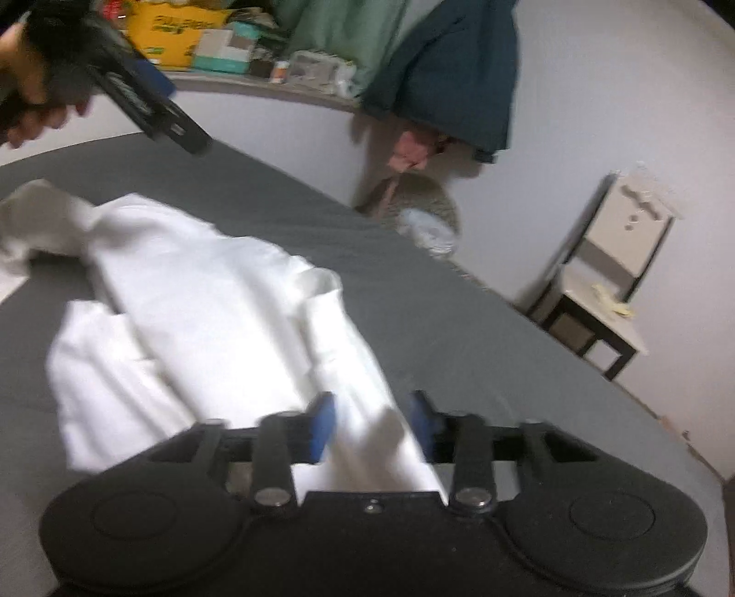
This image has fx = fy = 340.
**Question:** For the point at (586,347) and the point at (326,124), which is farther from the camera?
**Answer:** point at (586,347)

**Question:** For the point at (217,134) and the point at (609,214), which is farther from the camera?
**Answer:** point at (609,214)

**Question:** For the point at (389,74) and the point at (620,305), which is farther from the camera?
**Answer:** point at (620,305)

